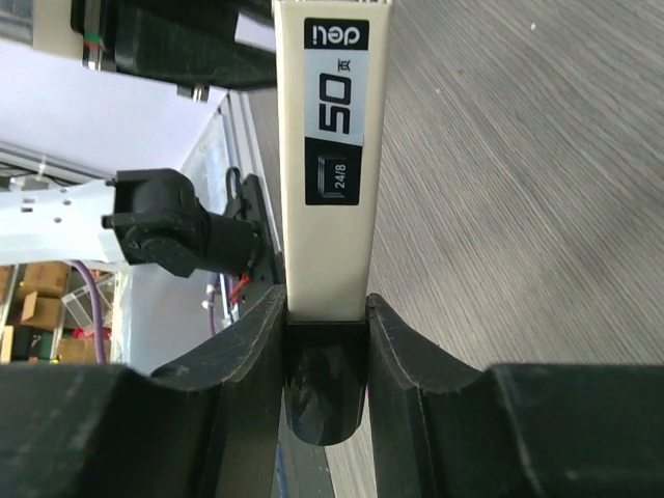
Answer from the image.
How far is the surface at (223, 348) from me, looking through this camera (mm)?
Around 89mm.
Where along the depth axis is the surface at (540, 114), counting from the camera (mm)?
Close to 240mm.
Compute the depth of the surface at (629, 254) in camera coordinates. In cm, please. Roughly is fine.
19cm or so.
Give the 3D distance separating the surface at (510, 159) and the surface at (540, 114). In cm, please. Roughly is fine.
~3cm
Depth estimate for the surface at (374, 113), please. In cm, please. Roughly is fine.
Roughly 9cm.
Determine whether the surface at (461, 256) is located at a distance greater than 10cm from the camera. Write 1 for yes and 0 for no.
1
